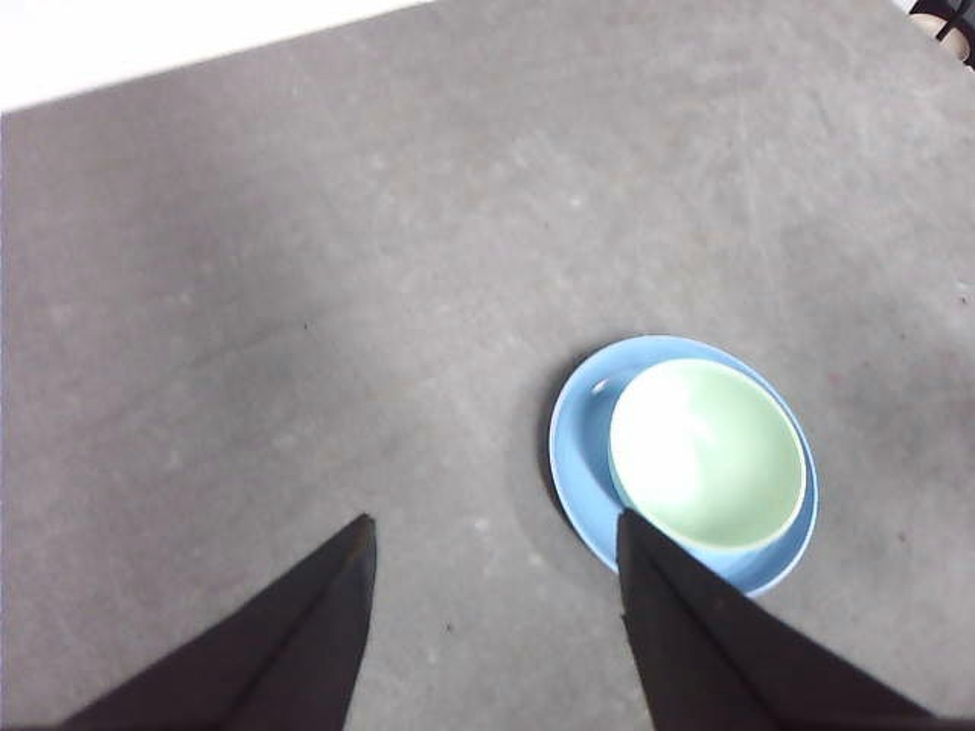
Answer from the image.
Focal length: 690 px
the blue plate at column 590, row 392 axial distance ahead of gripper - 37.5 centimetres
side offset from the jaws to the green bowl at column 706, row 450 - 15.6 centimetres right
the blue plate at column 590, row 392 lateral offset from the gripper axis - 6.8 centimetres right
viewer distance to the green bowl at column 706, row 450 - 52.5 centimetres
